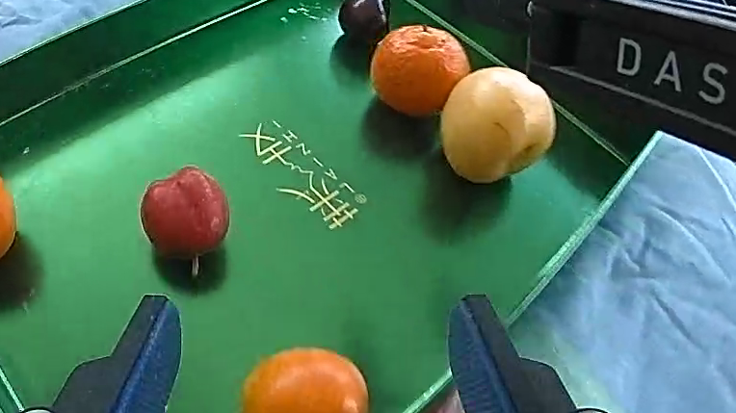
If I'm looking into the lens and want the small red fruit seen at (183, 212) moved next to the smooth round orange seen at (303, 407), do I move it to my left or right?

left

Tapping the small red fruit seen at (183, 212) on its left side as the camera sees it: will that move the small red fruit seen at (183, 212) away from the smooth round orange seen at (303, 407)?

no

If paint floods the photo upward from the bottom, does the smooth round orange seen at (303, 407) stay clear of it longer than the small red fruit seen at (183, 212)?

no

